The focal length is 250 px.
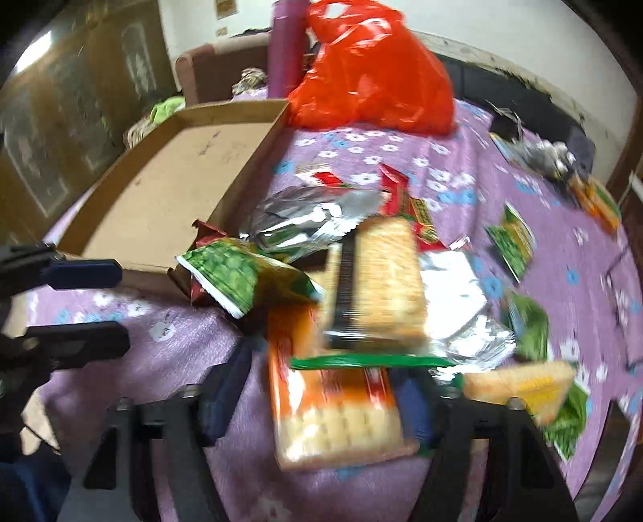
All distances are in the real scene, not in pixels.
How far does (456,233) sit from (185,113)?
0.427m

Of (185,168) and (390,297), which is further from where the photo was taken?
(185,168)

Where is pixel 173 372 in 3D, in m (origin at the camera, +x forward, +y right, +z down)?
(0.127, -0.090, 0.060)

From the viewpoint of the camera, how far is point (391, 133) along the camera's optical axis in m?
0.274

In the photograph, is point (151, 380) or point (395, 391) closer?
point (395, 391)

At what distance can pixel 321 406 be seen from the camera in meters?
0.091

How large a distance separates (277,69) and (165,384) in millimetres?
460

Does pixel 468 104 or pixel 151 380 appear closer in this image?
pixel 151 380

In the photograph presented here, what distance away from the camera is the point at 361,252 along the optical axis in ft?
0.393

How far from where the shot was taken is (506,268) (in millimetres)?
161

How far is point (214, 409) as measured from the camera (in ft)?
0.220

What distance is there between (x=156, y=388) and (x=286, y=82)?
1.490 ft

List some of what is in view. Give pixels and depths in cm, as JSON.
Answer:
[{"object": "orange cracker pack", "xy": [333, 418], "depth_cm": 8.7}]

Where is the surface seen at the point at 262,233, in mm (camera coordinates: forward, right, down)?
(146, -33, -26)

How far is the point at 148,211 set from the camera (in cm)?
20.7

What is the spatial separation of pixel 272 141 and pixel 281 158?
0.033 metres

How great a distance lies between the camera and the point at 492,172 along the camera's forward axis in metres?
0.233

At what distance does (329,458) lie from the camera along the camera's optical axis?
0.258 ft
